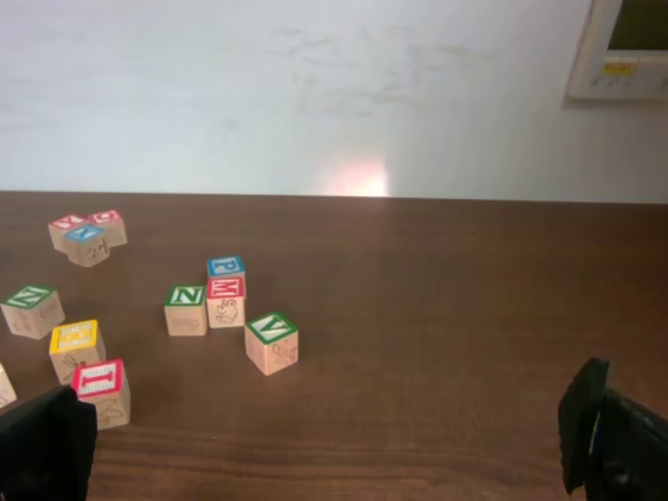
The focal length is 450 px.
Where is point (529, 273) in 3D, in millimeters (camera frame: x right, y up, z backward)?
(202, -24, -482)

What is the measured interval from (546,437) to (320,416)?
0.148 metres

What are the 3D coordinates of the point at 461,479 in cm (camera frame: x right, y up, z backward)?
(7.5, -13.7, -27.4)

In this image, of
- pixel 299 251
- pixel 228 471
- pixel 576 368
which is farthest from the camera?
pixel 299 251

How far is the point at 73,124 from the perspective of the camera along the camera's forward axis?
22.10 inches

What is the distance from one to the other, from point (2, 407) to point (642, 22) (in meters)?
0.733

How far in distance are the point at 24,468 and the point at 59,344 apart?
0.275m

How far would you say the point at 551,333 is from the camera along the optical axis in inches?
15.72

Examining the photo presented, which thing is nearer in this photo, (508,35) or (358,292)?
(358,292)

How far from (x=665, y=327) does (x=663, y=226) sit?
246 mm

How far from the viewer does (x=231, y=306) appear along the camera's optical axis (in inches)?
14.62

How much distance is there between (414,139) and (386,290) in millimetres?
250

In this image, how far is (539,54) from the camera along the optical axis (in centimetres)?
55.9

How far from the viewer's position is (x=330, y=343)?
37.2 cm

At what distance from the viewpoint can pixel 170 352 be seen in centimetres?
34.8

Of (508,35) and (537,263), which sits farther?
(508,35)

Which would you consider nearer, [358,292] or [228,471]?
[228,471]

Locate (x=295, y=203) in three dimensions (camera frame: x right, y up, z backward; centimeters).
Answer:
(-5.2, 6.2, -60.3)

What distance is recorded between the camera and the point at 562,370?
0.361 metres

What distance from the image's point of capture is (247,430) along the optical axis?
292mm

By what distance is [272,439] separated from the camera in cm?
28.8

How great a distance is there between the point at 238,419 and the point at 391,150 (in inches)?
16.45

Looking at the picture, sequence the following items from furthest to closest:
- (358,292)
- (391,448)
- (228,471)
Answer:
1. (358,292)
2. (391,448)
3. (228,471)
